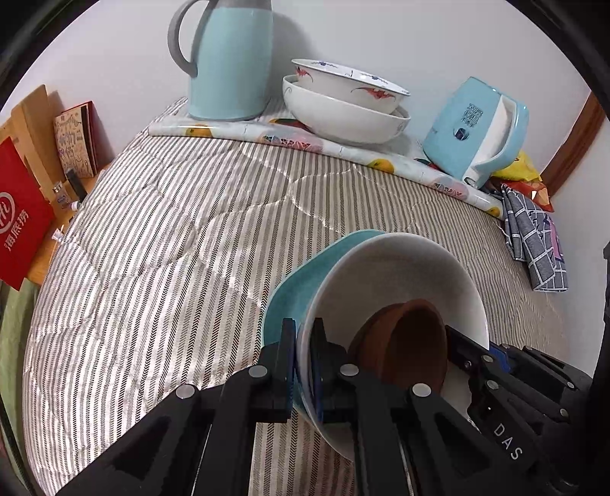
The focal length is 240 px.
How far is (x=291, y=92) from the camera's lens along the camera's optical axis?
0.233 meters

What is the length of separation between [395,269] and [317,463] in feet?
0.465

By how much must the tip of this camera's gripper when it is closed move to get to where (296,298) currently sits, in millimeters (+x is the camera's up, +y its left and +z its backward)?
(17, 2, 4)

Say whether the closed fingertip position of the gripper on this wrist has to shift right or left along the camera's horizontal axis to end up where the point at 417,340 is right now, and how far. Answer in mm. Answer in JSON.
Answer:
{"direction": "right", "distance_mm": 68}

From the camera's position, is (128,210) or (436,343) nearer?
(436,343)

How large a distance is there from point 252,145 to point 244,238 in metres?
0.147

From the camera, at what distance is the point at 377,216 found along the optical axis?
24.4 cm

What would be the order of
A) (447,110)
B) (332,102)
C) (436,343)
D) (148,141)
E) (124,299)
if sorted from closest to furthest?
(436,343) < (124,299) < (332,102) < (148,141) < (447,110)

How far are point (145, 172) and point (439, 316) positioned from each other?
31.5cm

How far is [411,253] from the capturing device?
0.411 ft

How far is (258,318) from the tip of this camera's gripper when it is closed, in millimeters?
48

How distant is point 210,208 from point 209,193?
0.022m

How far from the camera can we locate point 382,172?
292 millimetres

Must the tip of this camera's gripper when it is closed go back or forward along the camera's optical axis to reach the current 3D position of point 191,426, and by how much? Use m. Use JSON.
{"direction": "back", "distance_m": 0.077}

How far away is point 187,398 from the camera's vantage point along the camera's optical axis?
0.061 meters

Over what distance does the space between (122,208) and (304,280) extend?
208 mm

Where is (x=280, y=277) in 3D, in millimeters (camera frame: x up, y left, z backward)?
(-10, 16, -187)

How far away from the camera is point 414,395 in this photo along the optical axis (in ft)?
0.208

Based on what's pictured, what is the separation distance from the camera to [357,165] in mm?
286

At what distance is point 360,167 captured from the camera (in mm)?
285

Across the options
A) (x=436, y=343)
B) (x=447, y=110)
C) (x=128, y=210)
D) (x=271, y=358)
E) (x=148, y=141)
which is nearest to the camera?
(x=271, y=358)

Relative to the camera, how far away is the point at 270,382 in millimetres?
75

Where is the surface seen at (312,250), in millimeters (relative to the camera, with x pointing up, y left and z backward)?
(13, -10, -205)

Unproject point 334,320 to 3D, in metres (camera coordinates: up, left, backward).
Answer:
(-0.029, -0.018, -0.122)

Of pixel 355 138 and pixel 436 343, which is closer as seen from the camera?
pixel 436 343

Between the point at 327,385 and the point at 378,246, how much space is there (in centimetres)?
7.4
